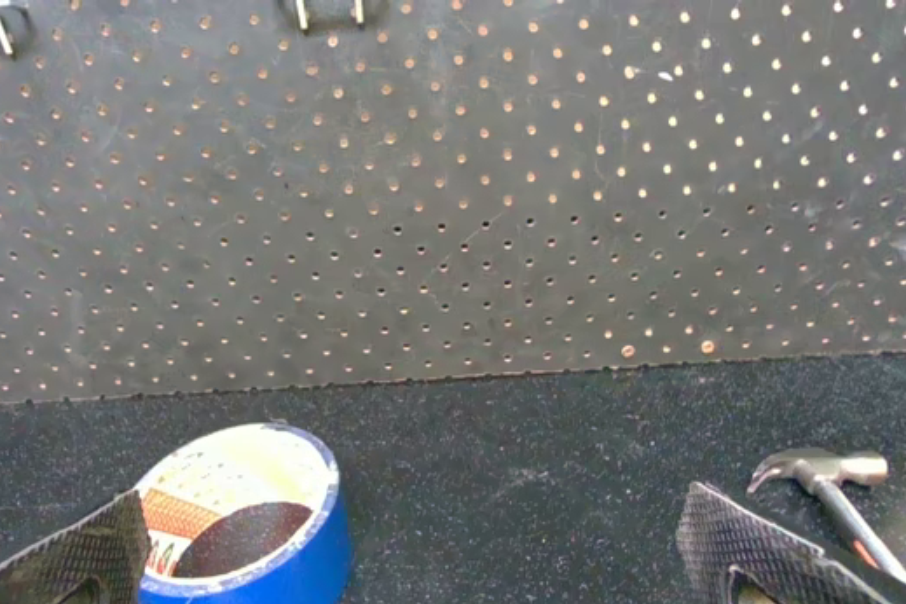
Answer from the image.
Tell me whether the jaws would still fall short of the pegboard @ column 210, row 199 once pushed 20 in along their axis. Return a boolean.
false
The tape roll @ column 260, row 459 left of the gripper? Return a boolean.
true
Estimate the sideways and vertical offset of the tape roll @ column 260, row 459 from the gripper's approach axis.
left: 3.0 in, then down: 4.6 in
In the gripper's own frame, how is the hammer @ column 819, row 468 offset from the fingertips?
right: 7.4 in, then down: 4.5 in, then forward: 5.2 in
